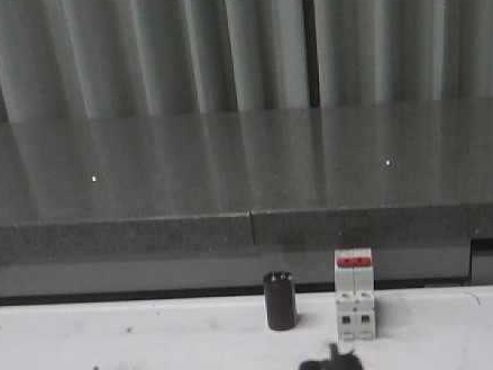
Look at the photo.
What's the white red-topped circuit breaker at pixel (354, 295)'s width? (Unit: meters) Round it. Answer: 0.03 m.
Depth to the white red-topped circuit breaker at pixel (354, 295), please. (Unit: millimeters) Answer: 505 mm.
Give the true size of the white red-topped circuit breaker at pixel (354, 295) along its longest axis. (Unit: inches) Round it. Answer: 3 in.
